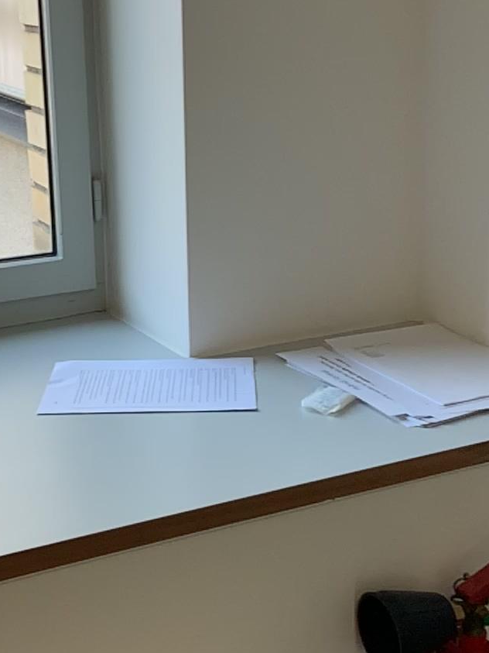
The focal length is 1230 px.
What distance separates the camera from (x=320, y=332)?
6.37ft

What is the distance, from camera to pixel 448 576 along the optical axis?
160 centimetres

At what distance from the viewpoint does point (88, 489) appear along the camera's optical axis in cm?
140

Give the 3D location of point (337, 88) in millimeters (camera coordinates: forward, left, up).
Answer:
(1858, -140, 357)

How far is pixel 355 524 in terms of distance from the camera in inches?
59.1

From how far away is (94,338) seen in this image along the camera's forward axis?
6.44 ft

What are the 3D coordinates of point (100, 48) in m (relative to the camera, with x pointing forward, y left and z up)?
(1.97, 0.23, 0.45)

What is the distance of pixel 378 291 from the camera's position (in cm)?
199

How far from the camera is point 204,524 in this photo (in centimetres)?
138

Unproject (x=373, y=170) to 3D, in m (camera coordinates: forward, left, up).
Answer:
(1.93, -0.20, 0.24)

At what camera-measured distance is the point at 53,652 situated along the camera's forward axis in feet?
4.41

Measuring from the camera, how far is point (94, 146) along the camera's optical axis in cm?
204
